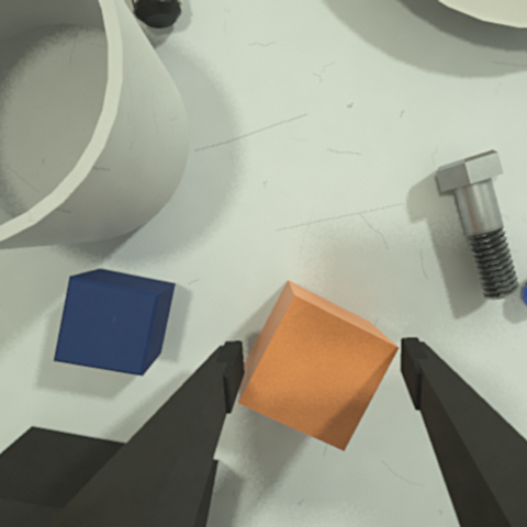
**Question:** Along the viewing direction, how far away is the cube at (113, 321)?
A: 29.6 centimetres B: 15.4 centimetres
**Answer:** B

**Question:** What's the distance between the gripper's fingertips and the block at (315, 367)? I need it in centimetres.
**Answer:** 0.8 centimetres.

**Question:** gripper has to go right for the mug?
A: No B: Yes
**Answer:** A

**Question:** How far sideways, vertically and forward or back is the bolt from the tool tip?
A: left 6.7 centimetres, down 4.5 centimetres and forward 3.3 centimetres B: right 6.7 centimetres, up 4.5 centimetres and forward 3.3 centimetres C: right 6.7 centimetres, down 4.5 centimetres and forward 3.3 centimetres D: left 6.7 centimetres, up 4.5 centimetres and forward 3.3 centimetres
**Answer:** B

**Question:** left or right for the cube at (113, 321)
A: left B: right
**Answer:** A

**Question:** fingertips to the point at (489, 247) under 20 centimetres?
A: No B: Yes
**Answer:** B

